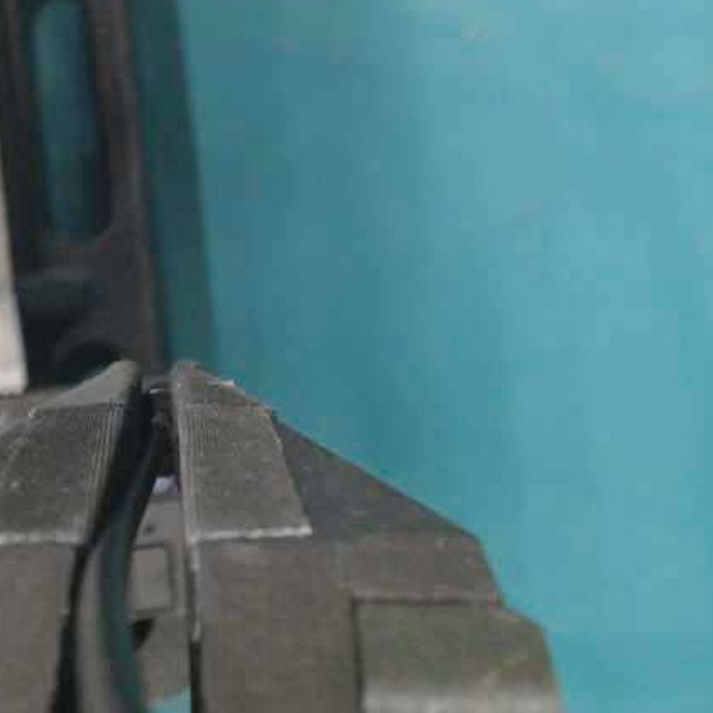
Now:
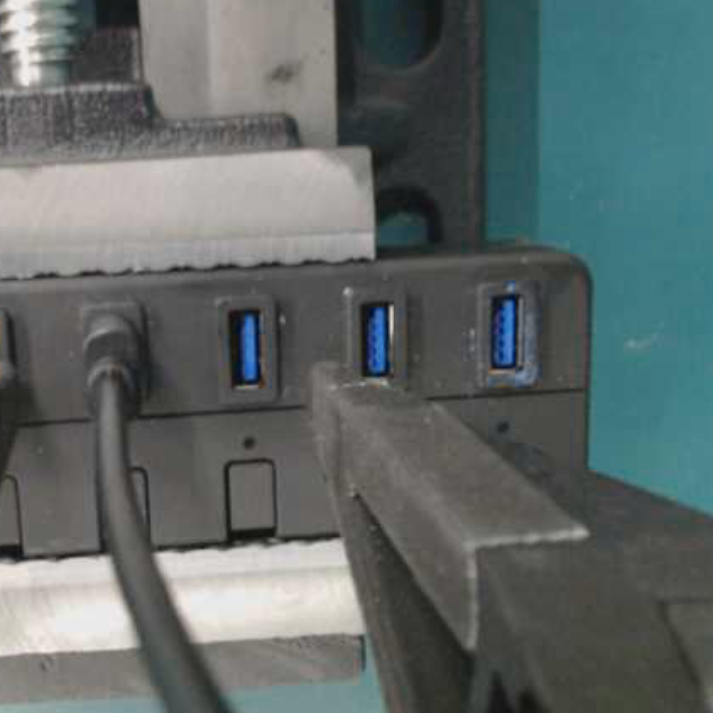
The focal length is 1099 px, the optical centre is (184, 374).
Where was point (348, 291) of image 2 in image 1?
[0, 422]
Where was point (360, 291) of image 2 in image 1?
[10, 421]
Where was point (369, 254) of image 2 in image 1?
[16, 389]
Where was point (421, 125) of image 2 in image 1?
[101, 290]
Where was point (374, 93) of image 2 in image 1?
[58, 266]
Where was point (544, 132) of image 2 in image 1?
[218, 293]
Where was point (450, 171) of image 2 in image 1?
[130, 327]
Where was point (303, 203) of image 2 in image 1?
out of view
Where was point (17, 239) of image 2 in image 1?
out of view
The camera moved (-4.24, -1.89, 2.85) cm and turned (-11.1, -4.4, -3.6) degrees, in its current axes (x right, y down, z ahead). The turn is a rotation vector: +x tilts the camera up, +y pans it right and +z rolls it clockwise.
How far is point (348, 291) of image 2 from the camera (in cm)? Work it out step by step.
Same point in image 1: (0, 422)
Lens distortion: small
With the camera's turn undone = (0, 422) rotated by (11.1, 4.4, 3.6) degrees = (89, 199)
Parallax in x = 89 − 348 = -259 px
Pixels from centre = 89 − 184 = -95 px
Depth = (focal length × move right − pixels from centre × move ahead) / parallax = (1099 × (-4.24) − (-95) × 2.85) / (-259) = (-4659.76 − (-270.75)) / (-259) = -4389.01 / (-259) = 16.9 cm
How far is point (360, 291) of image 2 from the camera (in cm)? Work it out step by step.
Same point in image 1: (10, 421)
Lens distortion: small
With the camera's turn undone = (10, 421) rotated by (11.1, 4.4, 3.6) degrees = (98, 199)
Parallax in x = 98 − 360 = -262 px
Pixels from centre = 98 − 184 = -86 px
Depth = (focal length × move right − pixels from centre × move ahead) / parallax = (1099 × (-4.24) − (-86) × 2.85) / (-262) = (-4659.76 − (-245.1)) / (-262) = -4414.66 / (-262) = 16.8 cm
